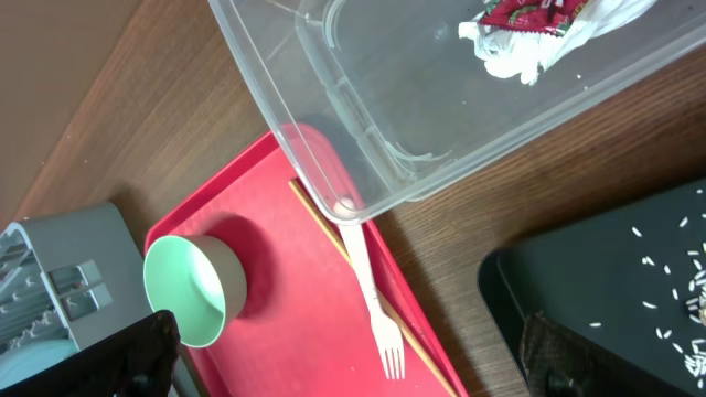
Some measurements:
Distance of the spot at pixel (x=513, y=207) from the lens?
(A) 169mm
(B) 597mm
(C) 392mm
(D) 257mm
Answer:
(D)
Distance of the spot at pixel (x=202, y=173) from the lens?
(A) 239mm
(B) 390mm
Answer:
(B)
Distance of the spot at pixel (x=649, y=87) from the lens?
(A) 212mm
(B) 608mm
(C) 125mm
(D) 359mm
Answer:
(A)
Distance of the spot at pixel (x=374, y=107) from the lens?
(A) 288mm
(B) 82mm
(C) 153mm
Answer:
(A)
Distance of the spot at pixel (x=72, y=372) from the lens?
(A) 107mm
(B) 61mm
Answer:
(B)
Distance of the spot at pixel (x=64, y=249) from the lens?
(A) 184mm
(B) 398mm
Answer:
(B)
